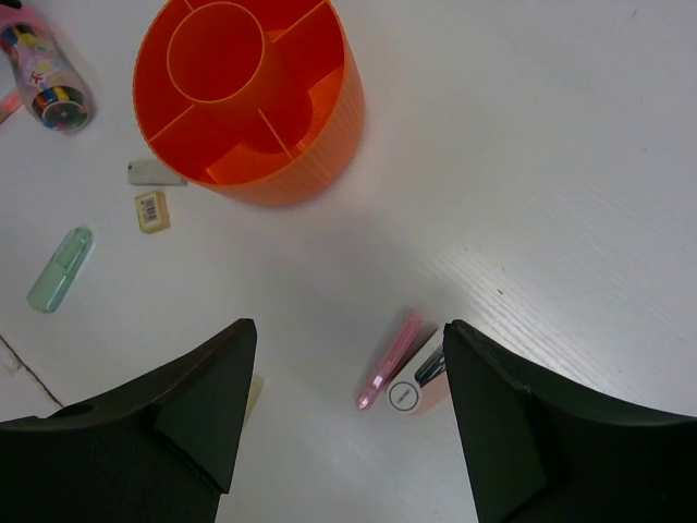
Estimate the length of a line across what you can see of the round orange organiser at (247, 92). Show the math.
Physical size ≈ 15.6 cm
Opposite edges: (134, 102), (363, 102)
Size in the image = 363 − 134 = 229 px
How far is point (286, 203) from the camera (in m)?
0.324
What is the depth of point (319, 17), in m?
0.268
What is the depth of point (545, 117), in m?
0.322
